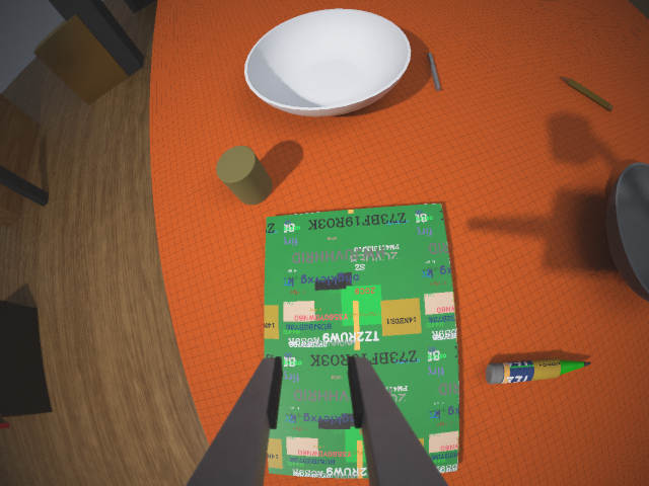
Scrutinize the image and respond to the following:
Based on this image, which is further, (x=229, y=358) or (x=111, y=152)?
(x=111, y=152)

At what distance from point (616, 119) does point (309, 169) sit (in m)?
0.409

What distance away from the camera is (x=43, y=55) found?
1041 millimetres

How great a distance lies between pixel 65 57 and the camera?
1147mm

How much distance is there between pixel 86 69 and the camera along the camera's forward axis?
1303 millimetres

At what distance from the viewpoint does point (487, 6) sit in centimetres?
34.8

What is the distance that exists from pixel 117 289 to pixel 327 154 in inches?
46.20

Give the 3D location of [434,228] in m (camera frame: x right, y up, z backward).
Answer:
(0.093, 0.012, -0.253)

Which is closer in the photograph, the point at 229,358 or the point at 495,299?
the point at 495,299

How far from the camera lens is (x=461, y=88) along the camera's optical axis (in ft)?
0.997

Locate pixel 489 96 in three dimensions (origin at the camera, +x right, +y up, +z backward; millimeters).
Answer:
(187, 167, -296)

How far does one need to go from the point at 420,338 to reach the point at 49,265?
5.892 ft

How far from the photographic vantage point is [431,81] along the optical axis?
0.312 metres

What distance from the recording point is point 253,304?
0.883 ft

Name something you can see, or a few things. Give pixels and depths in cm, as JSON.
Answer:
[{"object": "book", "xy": [362, 310], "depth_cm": 24.4}, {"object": "pencil", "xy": [587, 93], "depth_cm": 27.0}, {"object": "cylinder", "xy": [244, 175], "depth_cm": 25.2}, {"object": "bowl", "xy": [328, 62], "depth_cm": 33.9}, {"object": "marker", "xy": [529, 370], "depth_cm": 19.8}]

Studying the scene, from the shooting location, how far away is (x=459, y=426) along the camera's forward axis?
21.0cm

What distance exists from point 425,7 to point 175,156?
41.3cm

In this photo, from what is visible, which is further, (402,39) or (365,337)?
(402,39)
